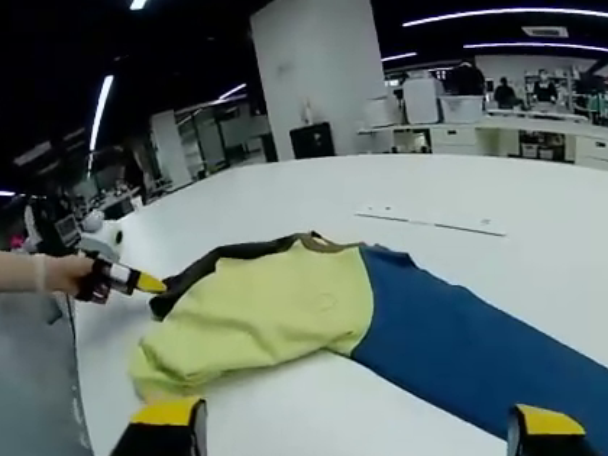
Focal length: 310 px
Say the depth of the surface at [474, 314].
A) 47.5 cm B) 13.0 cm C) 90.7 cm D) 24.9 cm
D
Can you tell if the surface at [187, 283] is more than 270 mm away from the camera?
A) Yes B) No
A
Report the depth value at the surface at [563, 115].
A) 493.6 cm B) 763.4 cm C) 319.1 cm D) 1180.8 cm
C
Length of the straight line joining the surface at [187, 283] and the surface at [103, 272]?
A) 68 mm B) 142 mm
B
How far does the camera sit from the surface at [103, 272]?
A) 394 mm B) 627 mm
A
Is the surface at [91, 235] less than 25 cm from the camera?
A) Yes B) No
B
